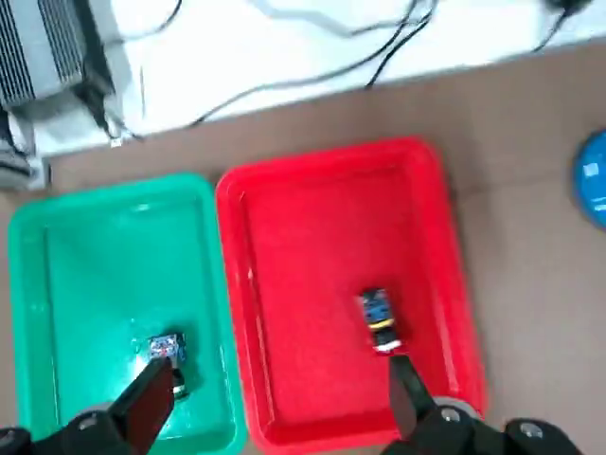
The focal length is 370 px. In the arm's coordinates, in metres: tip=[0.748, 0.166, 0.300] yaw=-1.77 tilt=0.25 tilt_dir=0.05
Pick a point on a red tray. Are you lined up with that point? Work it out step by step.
Red tray: at (320, 227)
Going straight down, the gripper lands at: (313, 303)
Error right in the image ≈ 0.009 m
Error up in the image ≈ 0.092 m
Image right, in the arm's axes = (cos(yaw), sin(yaw)) = (cos(-1.77), sin(-1.77)) = (-0.198, -0.980)
Image up, in the arm's axes = (-sin(yaw), cos(yaw)) = (0.980, -0.198)
Move = error right × image right + error up × image up = 0.009 × (-0.198, -0.980) + 0.092 × (0.980, -0.198) = (0.088, -0.027) m
Target = tip + move = (0.748, 0.166) + (0.088, -0.027) = (0.836, 0.139) m
Length of the move = √(0.088² + (-0.027)²) = 0.092 m
Lined up (within 0.02 m)? 0.092 ≥ 0.02, so no
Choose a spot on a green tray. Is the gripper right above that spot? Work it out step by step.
Green tray: at (116, 265)
Going straight down, the gripper lands at: (313, 303)
Error right in the image ≈ -0.248 m
Error up in the image ≈ 0.047 m
Image right, in the arm's axes = (cos(yaw), sin(yaw)) = (cos(-1.77), sin(-1.77)) = (-0.198, -0.980)
Image up, in the arm's axes = (-sin(yaw), cos(yaw)) = (0.980, -0.198)
Move = error right × image right + error up × image up = -0.248 × (-0.198, -0.980) + 0.047 × (0.980, -0.198) = (0.095, 0.234) m
Target = tip + move = (0.748, 0.166) + (0.095, 0.234) = (0.843, 0.400) m
Length of the move = √(0.095² + 0.234²) = 0.253 m
Lined up (within 0.02 m)? 0.253 ≥ 0.02, so no
